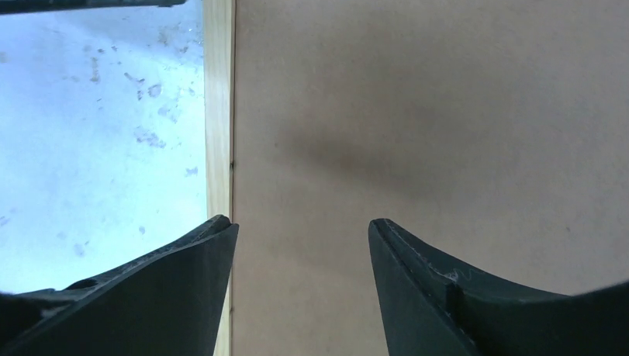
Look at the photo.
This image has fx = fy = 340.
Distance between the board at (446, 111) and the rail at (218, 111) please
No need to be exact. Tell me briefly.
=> The distance is about 13 cm.
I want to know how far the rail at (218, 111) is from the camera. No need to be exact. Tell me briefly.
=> That's 20 cm.
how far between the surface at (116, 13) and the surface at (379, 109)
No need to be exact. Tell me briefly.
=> Just about 16 cm.
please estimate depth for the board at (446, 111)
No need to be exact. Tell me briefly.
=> Depth: 19 cm.
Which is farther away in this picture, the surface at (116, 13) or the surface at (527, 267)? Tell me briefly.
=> The surface at (527, 267) is further away.
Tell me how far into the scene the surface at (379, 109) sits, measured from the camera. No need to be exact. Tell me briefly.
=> Depth: 19 cm.
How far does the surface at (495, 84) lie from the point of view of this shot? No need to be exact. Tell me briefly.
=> Looks like 18 cm.
